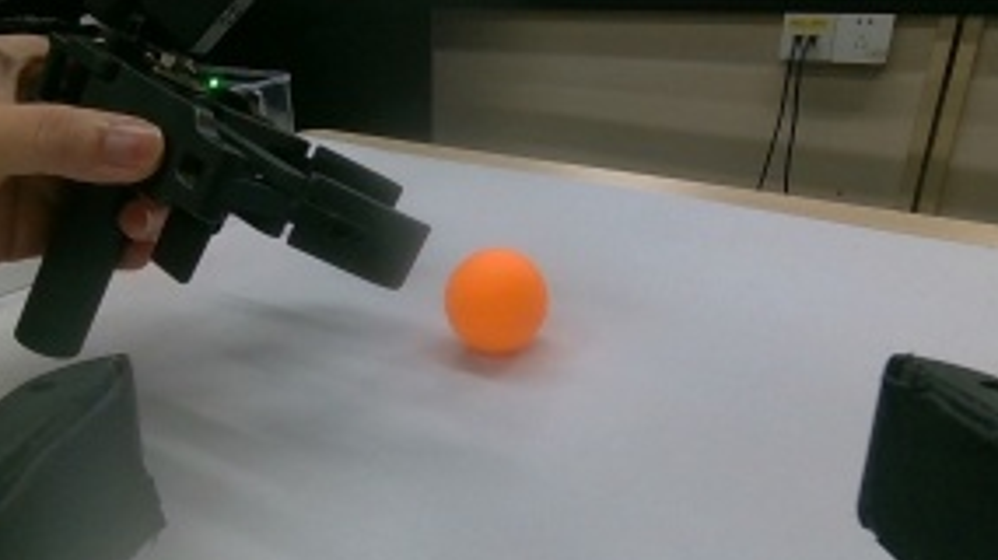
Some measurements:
In this image, is the orange ping-pong ball near column 495, row 285 narrower than 1.9 cm?
no

please estimate depth for the orange ping-pong ball near column 495, row 285
Answer in centimeters.
It's roughly 27.9 cm from the lens.

